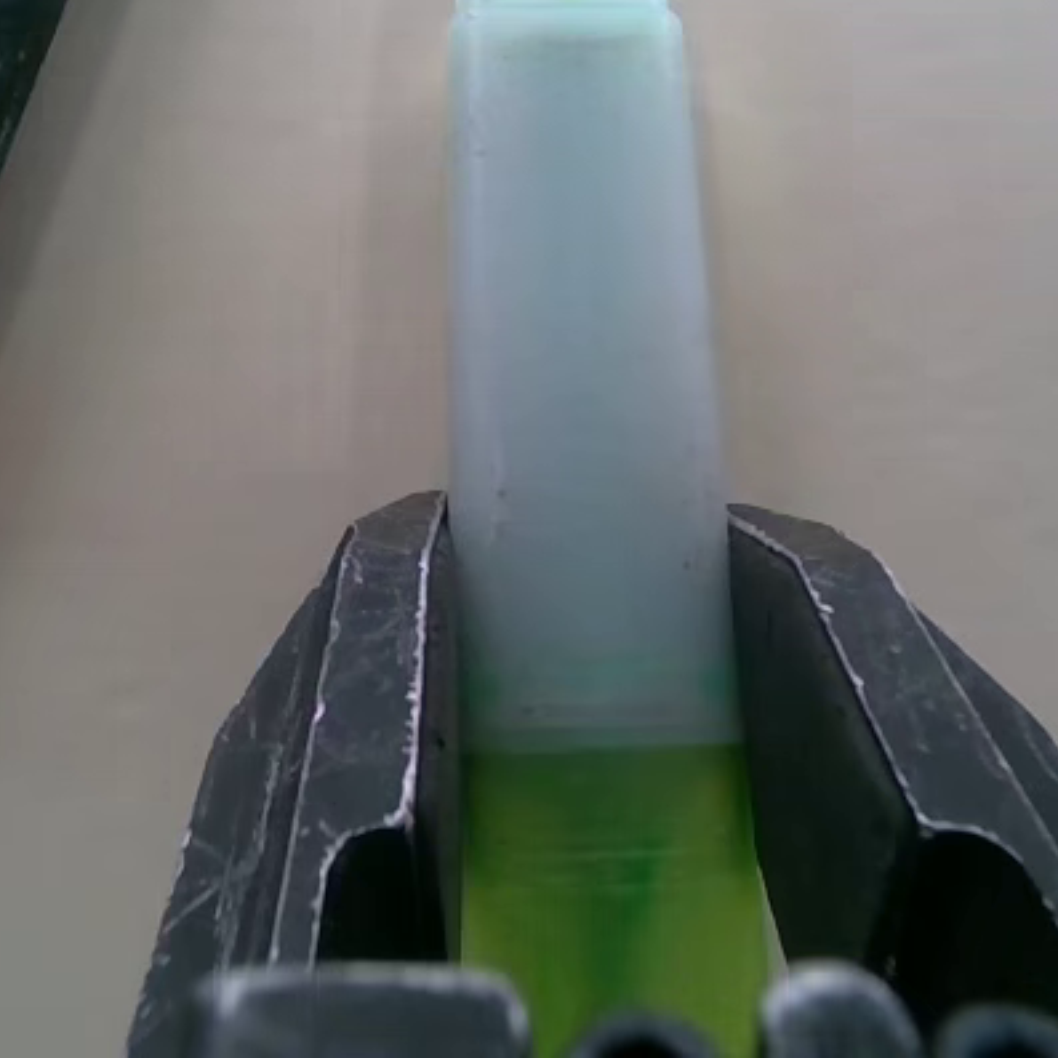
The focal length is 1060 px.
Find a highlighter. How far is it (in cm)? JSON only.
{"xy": [579, 363], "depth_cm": 8.9}
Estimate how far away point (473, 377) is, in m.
0.09
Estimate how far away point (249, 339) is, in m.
0.11
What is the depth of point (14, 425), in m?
0.10
